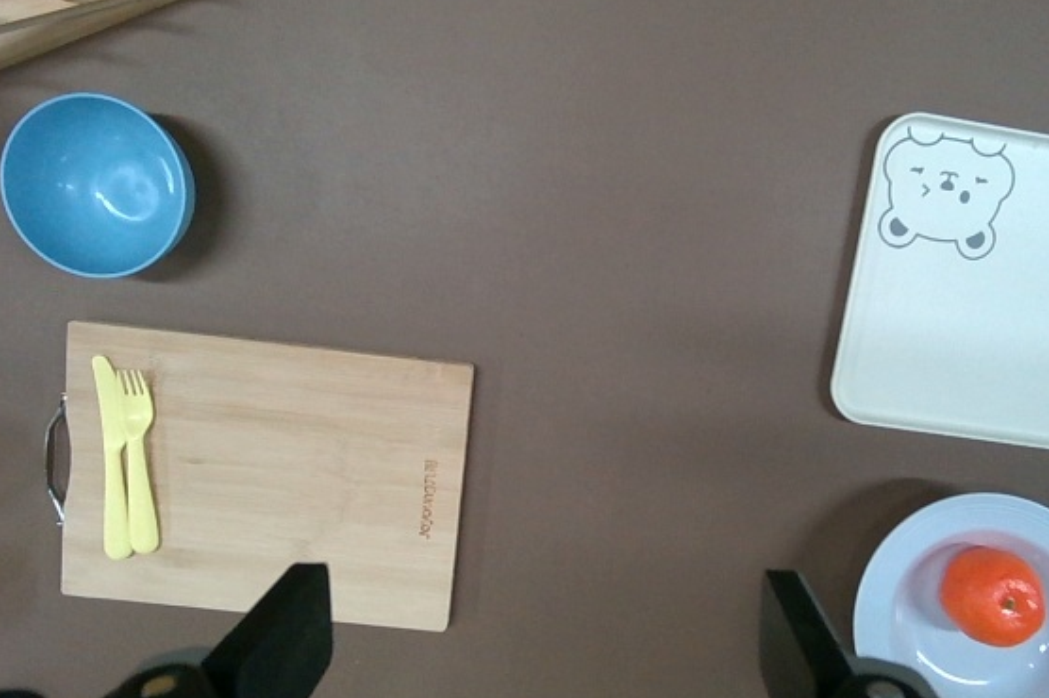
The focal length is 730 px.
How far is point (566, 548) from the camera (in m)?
0.646
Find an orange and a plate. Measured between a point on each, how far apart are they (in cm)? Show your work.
Orange: pixel (991, 595), depth ≈ 61.3 cm
Plate: pixel (925, 600), depth ≈ 66.0 cm
Difference across the image ≈ 4.1 cm
Depth difference = 66.0 − 61.3 = 4.7 cm
Straight-line distance = √(difference across the image² + depth difference²) = √(4.1² + 4.7²) = 6.2 cm
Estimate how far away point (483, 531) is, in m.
0.640
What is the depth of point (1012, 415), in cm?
64.9
